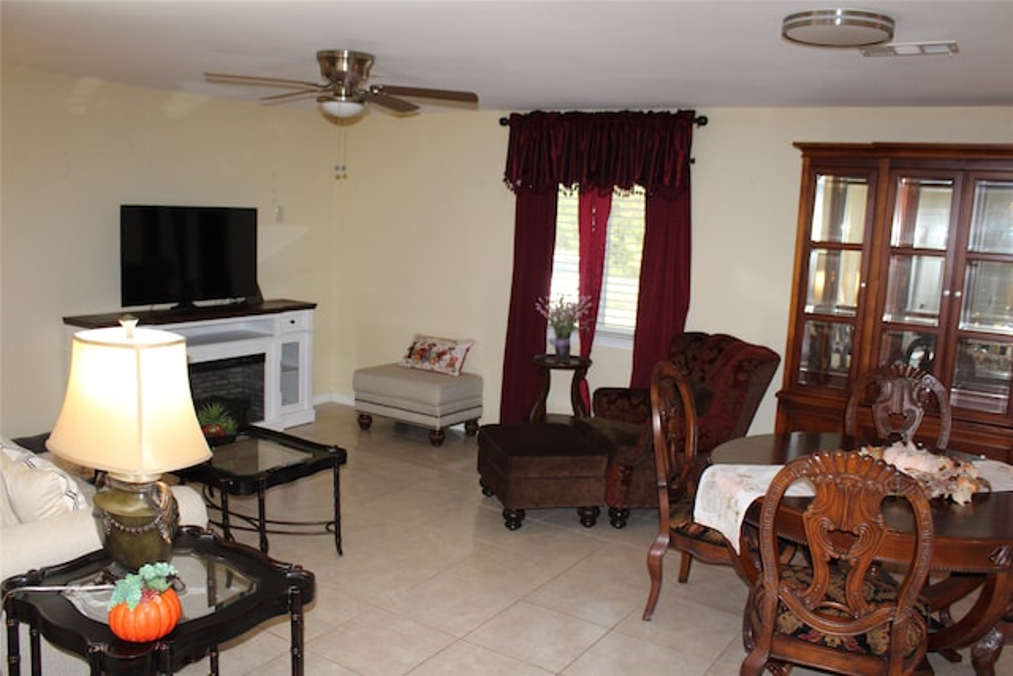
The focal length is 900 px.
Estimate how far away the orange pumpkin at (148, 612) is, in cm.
227.5
